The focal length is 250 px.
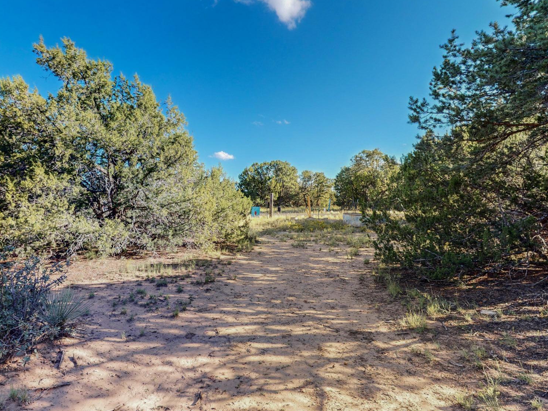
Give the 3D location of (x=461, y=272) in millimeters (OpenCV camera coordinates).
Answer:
(3788, 1409, 6002)

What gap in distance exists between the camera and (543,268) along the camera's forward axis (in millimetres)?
6296

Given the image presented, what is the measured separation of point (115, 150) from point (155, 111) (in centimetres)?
223

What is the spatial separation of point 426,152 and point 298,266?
4588mm

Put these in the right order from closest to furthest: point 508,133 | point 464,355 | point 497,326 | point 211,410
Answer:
1. point 211,410
2. point 464,355
3. point 497,326
4. point 508,133

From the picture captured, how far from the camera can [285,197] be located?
154 feet

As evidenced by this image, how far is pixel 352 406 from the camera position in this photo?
102 inches

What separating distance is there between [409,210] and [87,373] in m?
6.79

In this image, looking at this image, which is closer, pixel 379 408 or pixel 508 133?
pixel 379 408

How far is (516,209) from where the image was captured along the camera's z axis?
572 centimetres

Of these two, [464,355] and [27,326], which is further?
[464,355]

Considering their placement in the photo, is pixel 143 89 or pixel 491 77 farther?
pixel 143 89

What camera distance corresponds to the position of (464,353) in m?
3.60

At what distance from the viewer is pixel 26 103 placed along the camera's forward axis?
22.3 ft

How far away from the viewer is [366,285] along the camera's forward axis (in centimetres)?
662

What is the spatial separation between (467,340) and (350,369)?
1.86m

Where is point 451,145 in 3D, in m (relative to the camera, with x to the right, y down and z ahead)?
(3.46, -1.22, 5.79)

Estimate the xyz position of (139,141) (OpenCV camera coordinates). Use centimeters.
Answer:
(-470, -221, 787)

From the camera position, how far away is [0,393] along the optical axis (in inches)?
82.5

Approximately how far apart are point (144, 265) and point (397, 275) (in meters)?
7.24

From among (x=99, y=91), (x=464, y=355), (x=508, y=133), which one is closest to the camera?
(x=464, y=355)

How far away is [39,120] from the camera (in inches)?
275

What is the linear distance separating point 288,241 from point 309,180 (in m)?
35.7
